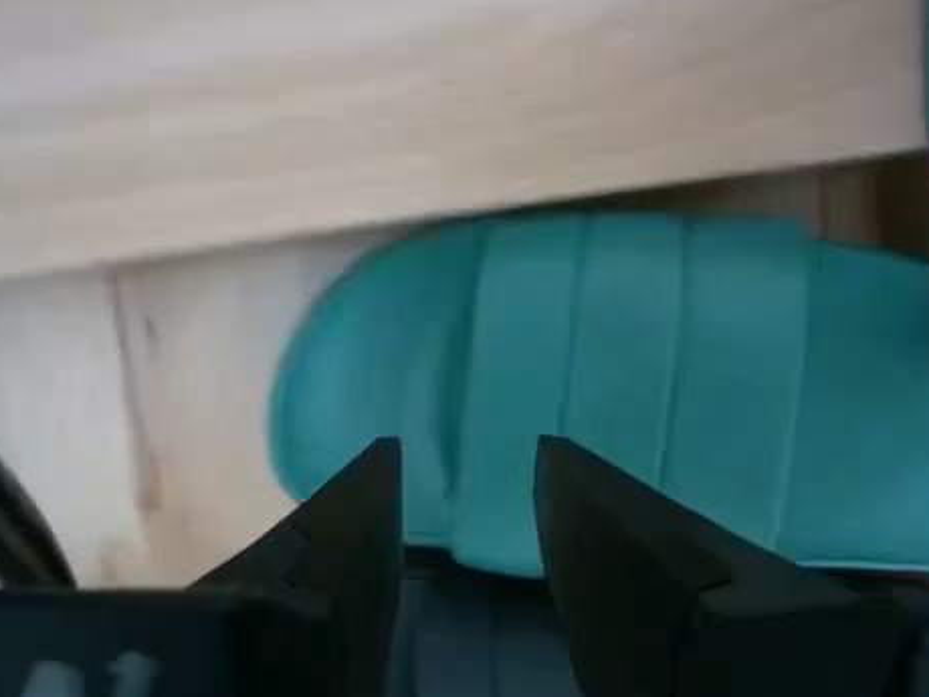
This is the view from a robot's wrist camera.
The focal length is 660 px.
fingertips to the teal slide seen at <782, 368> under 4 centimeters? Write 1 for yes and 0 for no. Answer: 0
